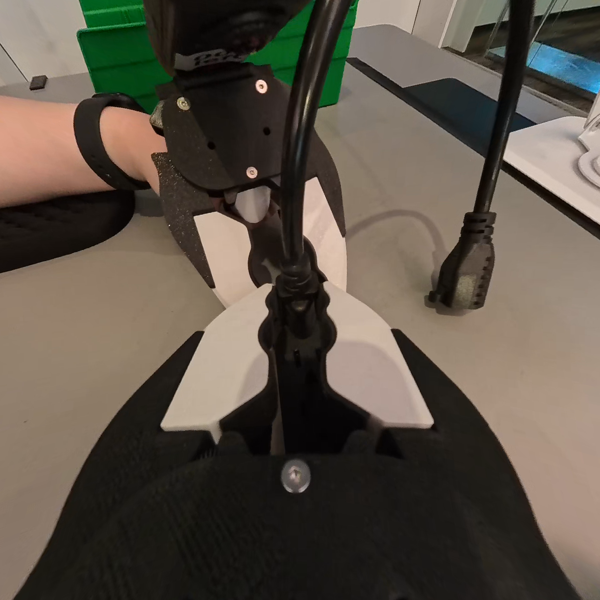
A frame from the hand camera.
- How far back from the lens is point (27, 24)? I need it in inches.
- 63.5 in.
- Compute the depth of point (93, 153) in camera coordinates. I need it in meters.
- 0.184 m.
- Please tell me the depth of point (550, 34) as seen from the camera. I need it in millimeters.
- 2617 mm.
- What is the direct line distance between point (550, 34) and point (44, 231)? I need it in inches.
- 180.5 in.
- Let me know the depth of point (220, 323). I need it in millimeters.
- 99 mm.
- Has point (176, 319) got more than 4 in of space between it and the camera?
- Yes.
